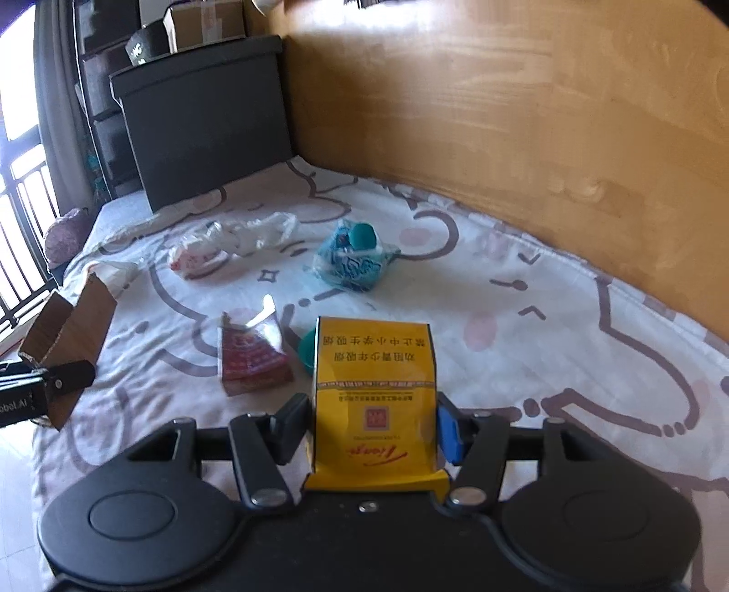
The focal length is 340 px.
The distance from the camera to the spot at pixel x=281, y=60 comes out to 583 millimetres.
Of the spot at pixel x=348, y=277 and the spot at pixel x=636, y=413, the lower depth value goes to the spot at pixel x=636, y=413.
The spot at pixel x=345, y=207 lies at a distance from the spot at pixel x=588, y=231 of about 353 millimetres.
